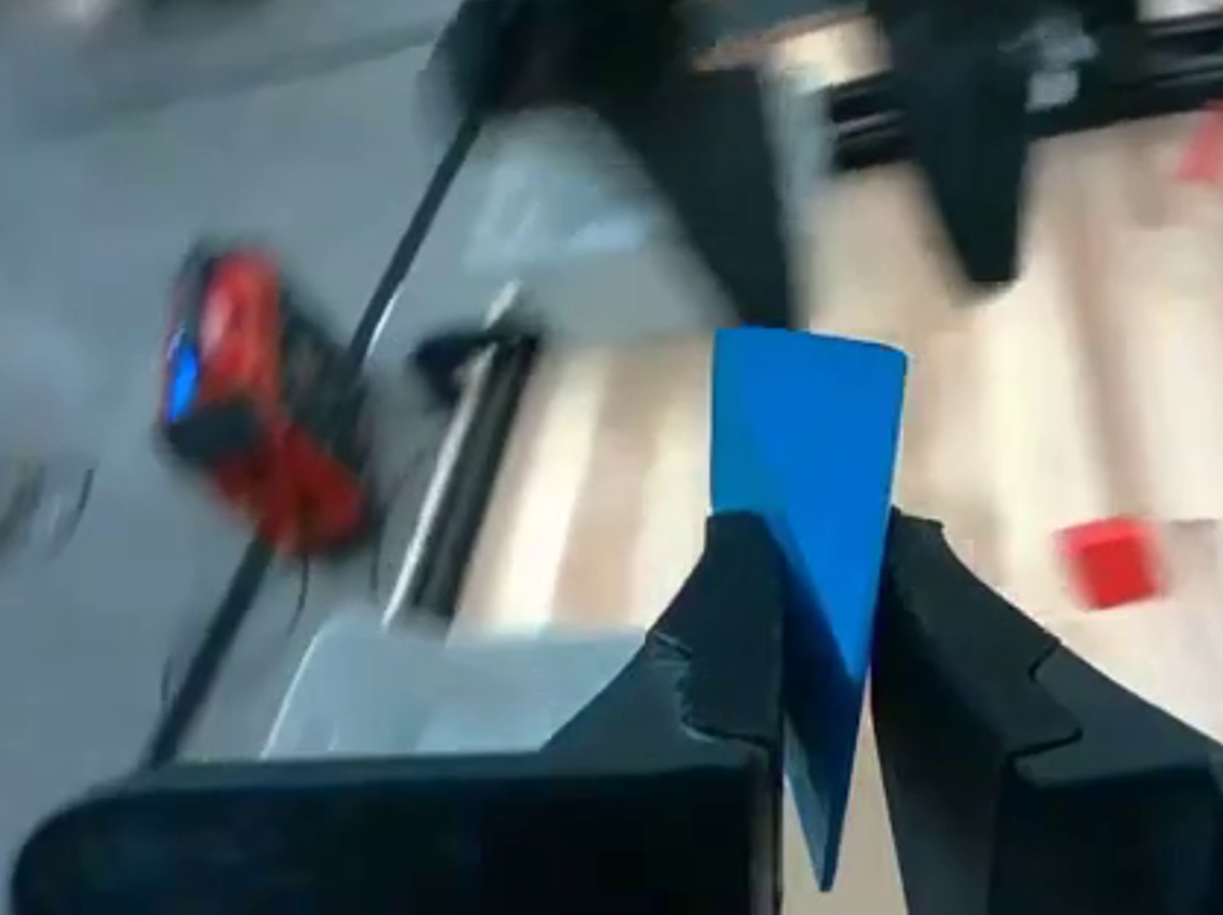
1. how wide is the red block at column 1107, row 546, more than 1.9 cm? Reply YES or NO.
YES
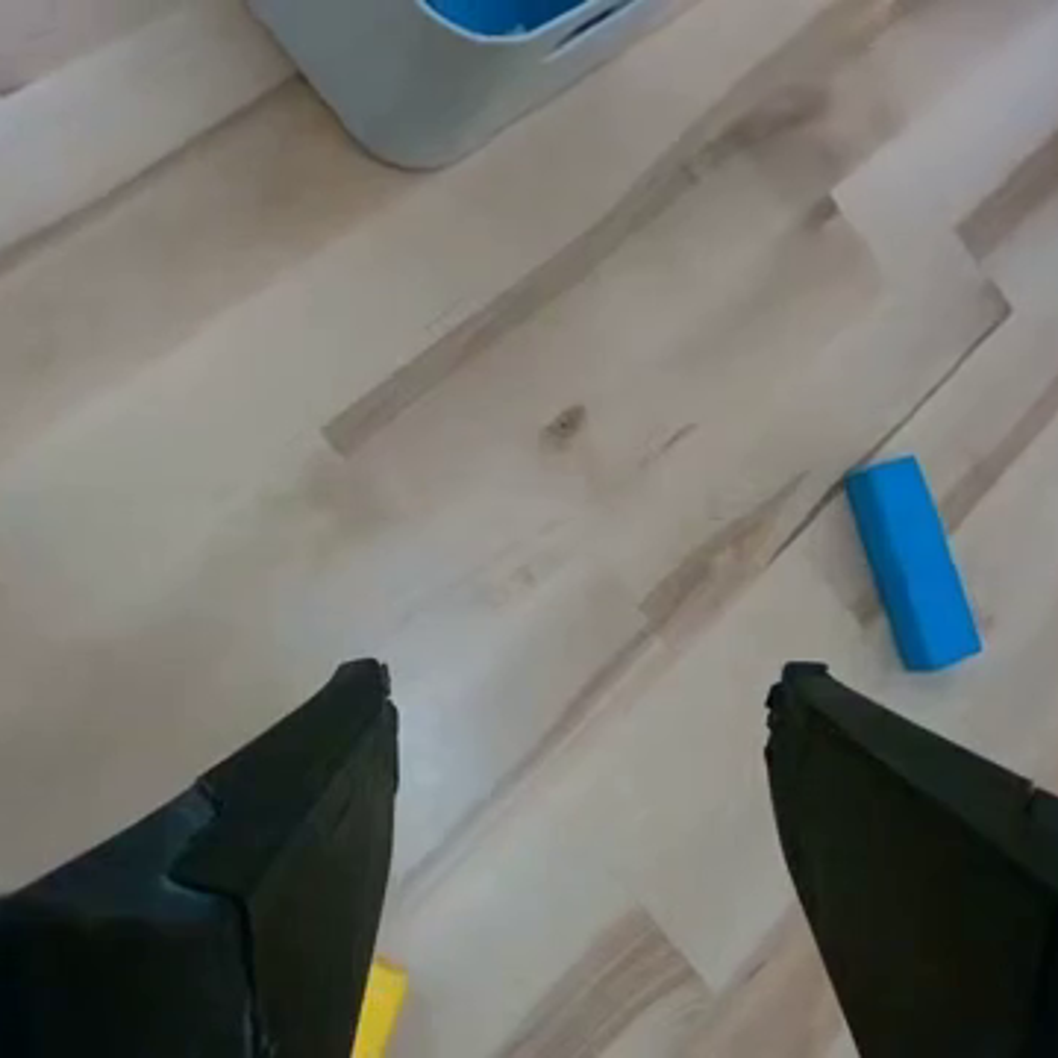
2. how wide is the blue block, more than 6 cm? Reply YES or NO.
NO
